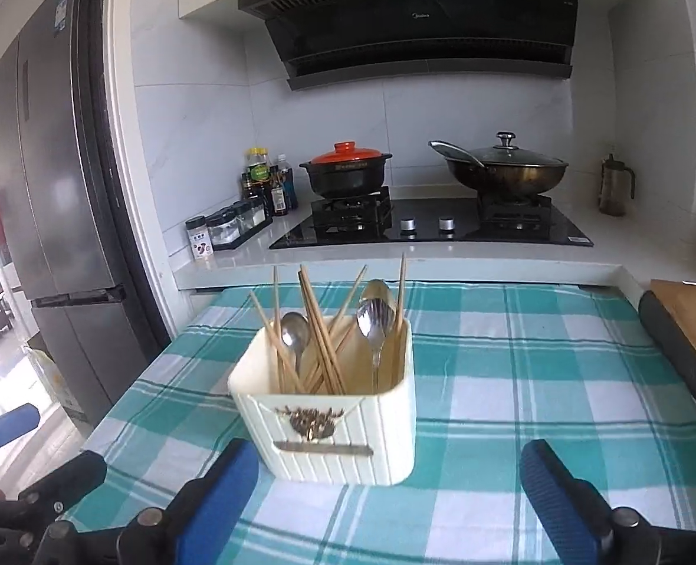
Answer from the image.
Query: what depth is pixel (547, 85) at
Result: 0.925m, roughly.
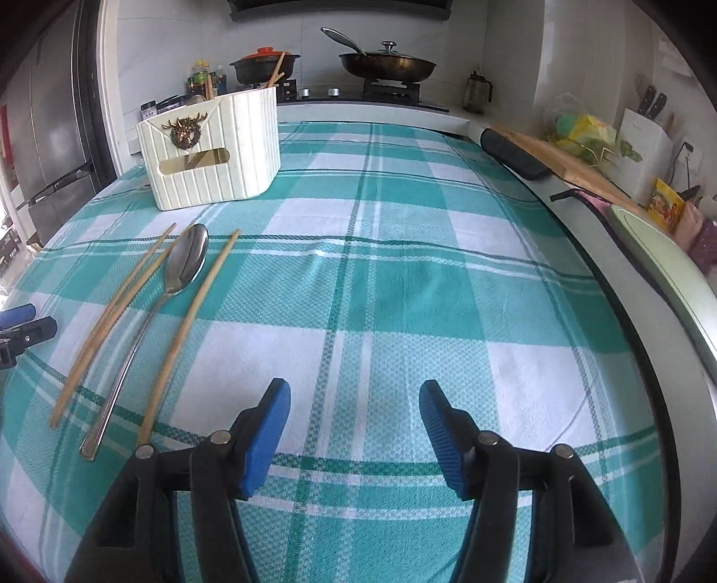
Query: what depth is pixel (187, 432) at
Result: 0.116m, roughly.
